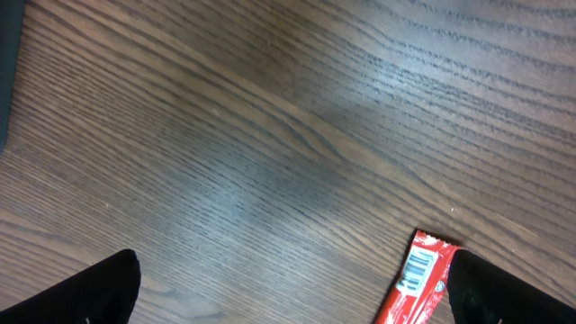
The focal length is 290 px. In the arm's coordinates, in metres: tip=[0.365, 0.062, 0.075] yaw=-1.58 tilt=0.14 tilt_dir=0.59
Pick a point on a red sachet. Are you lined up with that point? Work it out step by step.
Red sachet: at (417, 292)
Going straight down, the gripper lands at: (298, 174)
Offset right in the picture ≈ 0.081 m
Offset up in the picture ≈ -0.081 m
Picture right, in the arm's axes = (cos(yaw), sin(yaw)) = (cos(-1.58), sin(-1.58)) = (-0.009, -1.000)
Picture up, in the arm's axes = (-sin(yaw), cos(yaw)) = (1.000, -0.009)
Move = offset right × picture right + offset up × picture up = 0.081 × (-0.009, -1.000) + (-0.081) × (1.000, -0.009) = (-0.082, -0.080) m
Target = tip + move = (0.365, 0.062) + (-0.082, -0.080) = (0.283, -0.018) m
Length of the move = √((-0.082)² + (-0.080)²) = 0.115 m
Lined up (within 0.02 m)? 0.115 ≥ 0.02, so no
